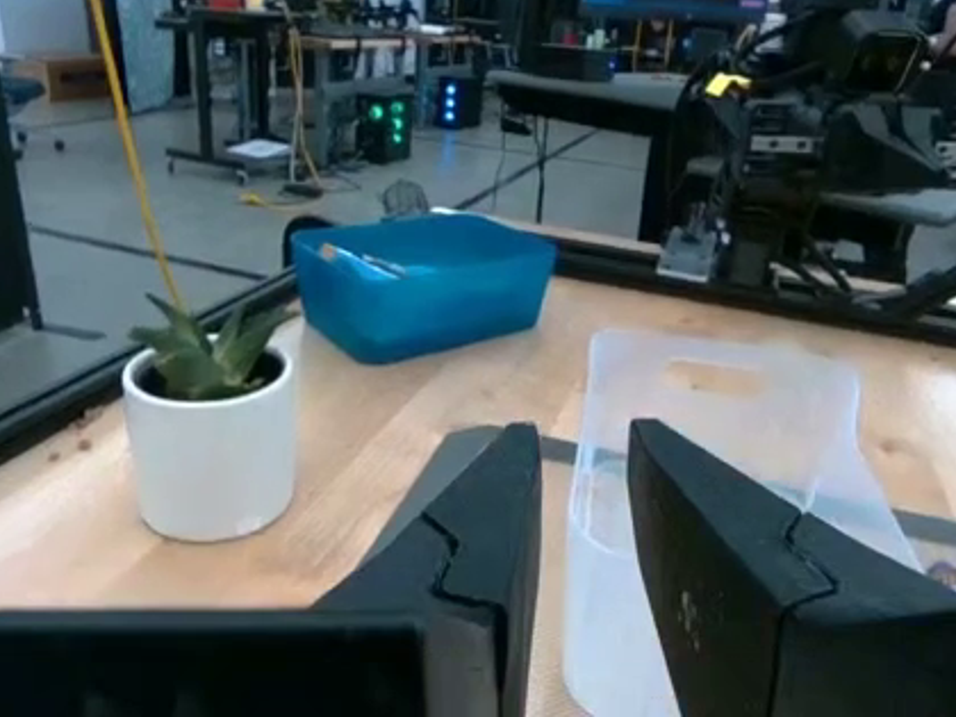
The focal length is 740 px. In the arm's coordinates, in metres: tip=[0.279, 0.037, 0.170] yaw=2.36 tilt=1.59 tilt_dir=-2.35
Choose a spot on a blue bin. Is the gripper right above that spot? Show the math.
Blue bin: at (467, 294)
Spot straight below the gripper: below the image
Error right in the image ≈ -0.031 m
Error up in the image ≈ 0.431 m
Image right, in the arm's axes = (cos(yaw), sin(yaw)) = (cos(2.36), sin(2.36)) = (-0.710, 0.704)
Image up, in the arm's axes = (-sin(yaw), cos(yaw)) = (-0.704, -0.710)
Move = error right * image right + error up * image up = -0.031 * (-0.710, 0.704) + 0.431 * (-0.704, -0.710) = (-0.281, -0.328) m
Goal = tip + move = (0.279, 0.037) + (-0.281, -0.328) = (-0.002, -0.291) m
Length of the move = sqrt((-0.281)^2 + (-0.328)^2) = 0.432 m
Lined up (within 0.02 m)? 0.432 >= 0.02, so no
